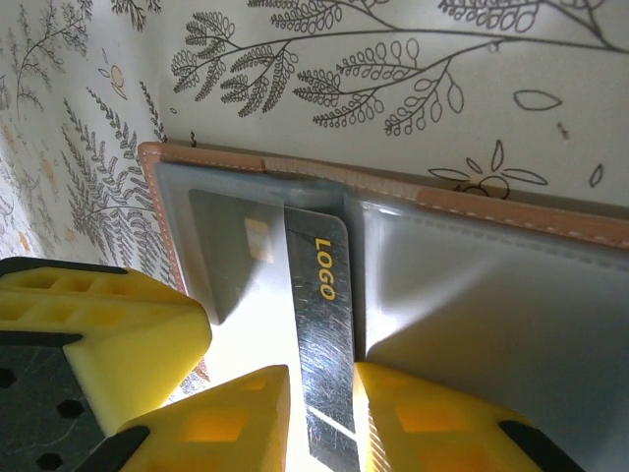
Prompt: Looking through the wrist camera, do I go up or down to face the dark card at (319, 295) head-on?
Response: up

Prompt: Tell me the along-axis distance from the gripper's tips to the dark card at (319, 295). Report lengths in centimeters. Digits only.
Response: 1.6

